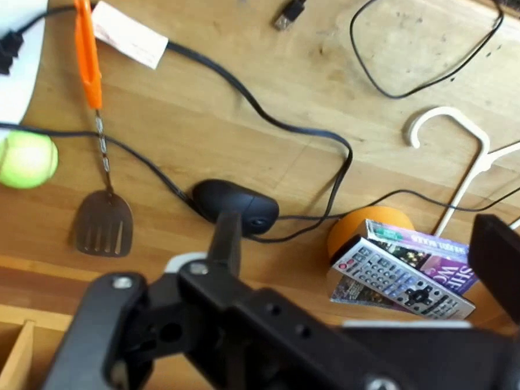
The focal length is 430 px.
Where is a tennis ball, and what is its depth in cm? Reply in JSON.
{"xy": [23, 160], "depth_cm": 41.9}
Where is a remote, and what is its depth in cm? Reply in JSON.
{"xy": [403, 279], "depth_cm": 48.7}
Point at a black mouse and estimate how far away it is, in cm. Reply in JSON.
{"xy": [234, 201], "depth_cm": 49.9}
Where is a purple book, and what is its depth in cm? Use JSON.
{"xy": [447, 273], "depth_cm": 51.6}
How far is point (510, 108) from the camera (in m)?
0.476
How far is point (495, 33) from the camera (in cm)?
42.6
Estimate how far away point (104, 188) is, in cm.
50.6
